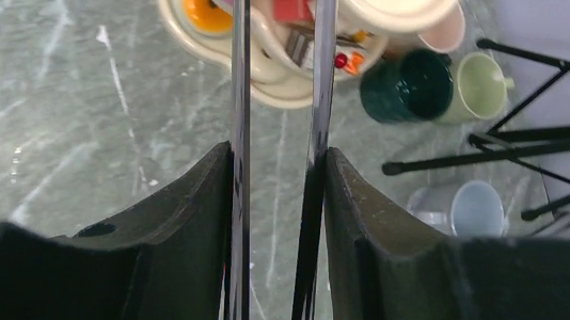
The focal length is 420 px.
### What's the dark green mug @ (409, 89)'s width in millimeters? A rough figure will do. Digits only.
116

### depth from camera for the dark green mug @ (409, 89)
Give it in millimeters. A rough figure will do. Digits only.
563

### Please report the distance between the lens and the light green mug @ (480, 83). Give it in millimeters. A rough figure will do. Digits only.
569

